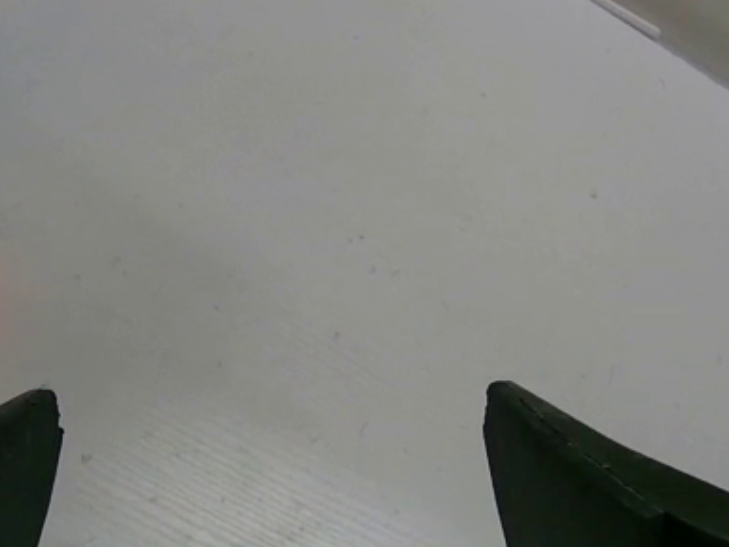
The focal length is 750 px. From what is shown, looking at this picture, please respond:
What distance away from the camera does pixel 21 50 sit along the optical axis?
36.7 cm

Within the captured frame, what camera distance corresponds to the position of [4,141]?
34.2cm

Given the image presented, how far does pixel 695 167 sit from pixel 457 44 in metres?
0.18

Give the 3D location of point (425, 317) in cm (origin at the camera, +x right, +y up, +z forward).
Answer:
(3.0, -2.3, 38.8)

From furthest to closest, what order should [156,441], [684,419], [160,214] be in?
1. [684,419]
2. [160,214]
3. [156,441]

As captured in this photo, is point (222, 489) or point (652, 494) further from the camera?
point (222, 489)

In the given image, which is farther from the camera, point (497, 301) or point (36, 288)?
point (497, 301)

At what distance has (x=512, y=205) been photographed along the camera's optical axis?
1.463ft

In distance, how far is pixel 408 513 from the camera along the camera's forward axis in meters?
0.34

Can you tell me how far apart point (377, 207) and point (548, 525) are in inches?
12.06

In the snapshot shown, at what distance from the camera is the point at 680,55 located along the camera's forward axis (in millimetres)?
593

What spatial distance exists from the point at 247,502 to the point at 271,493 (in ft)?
0.04

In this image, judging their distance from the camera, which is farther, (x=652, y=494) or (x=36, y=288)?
(x=36, y=288)

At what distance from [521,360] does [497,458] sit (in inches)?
10.46

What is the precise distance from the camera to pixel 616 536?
8.9cm

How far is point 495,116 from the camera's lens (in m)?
0.47

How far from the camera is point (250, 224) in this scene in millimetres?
373

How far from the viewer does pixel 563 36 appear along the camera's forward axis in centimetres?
53.5

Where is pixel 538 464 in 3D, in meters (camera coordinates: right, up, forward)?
(0.026, -0.029, 0.116)

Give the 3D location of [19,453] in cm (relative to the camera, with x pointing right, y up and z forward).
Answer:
(-5.8, -3.0, 12.1)

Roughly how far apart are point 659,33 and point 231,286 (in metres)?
0.43

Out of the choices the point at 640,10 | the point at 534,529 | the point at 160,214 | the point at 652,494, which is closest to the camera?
the point at 652,494
